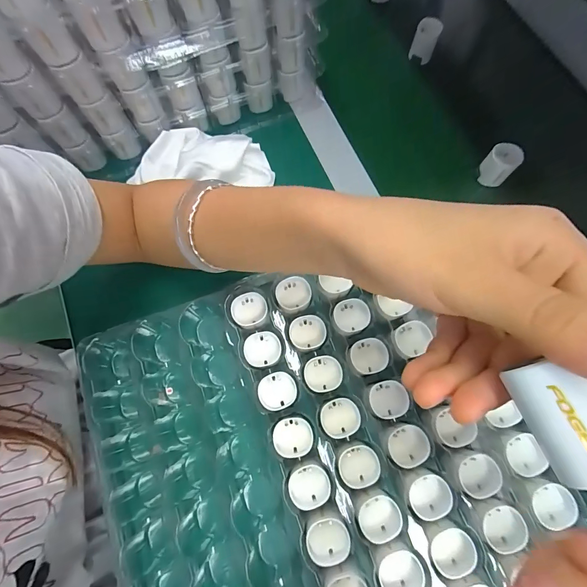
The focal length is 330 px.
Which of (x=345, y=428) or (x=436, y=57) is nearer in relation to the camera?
(x=345, y=428)

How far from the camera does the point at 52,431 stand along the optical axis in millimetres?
216

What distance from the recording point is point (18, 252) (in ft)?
0.63

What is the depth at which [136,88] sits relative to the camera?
31.4cm

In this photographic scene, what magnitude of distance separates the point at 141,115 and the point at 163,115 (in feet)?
0.07

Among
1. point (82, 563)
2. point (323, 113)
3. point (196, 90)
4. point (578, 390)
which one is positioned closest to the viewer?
point (578, 390)

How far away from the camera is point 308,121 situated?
1.315ft

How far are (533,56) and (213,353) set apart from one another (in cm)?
145.0

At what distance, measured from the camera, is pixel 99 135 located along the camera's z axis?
336mm

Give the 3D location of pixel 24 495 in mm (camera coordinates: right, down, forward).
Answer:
(-170, 128, 210)

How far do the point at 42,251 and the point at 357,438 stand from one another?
25.9cm

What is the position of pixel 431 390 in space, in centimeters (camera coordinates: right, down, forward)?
(5.5, 3.8, 13.1)

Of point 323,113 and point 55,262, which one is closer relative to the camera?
point 55,262

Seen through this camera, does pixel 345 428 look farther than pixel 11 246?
Yes

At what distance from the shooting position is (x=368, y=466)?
25.9 centimetres

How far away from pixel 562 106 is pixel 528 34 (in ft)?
1.05

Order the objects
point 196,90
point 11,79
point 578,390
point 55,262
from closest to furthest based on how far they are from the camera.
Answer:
1. point 578,390
2. point 55,262
3. point 11,79
4. point 196,90

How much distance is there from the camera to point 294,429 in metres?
0.27

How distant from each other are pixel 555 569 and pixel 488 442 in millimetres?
174

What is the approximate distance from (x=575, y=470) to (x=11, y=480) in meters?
0.29

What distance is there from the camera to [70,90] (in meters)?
0.29

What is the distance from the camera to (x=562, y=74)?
44.92 inches

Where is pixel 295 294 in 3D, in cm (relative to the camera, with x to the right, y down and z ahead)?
(0.2, 0.1, 30.1)
